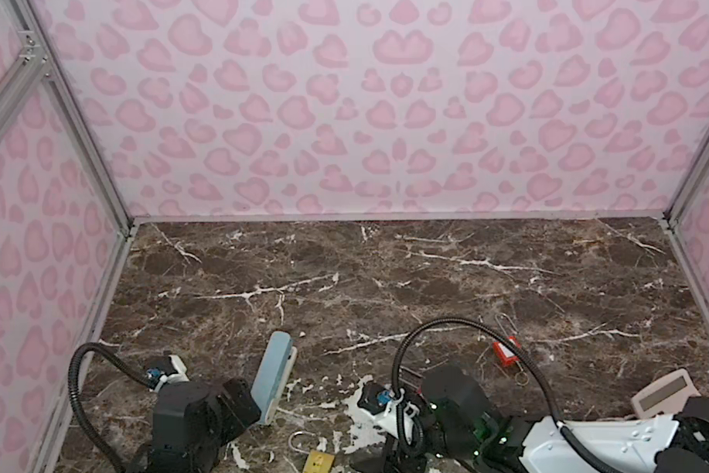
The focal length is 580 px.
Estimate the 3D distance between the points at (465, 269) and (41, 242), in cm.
76.9
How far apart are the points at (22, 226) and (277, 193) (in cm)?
47.2
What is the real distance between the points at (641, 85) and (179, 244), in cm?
93.4
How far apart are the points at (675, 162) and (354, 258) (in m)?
0.673
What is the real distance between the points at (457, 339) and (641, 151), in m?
0.535
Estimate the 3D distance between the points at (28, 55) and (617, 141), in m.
1.047
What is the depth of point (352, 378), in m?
0.991
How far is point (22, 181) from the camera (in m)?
0.937
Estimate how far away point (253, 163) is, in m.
1.160
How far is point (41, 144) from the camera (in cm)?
99.1
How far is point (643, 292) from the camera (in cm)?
110.4
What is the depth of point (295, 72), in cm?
101.8
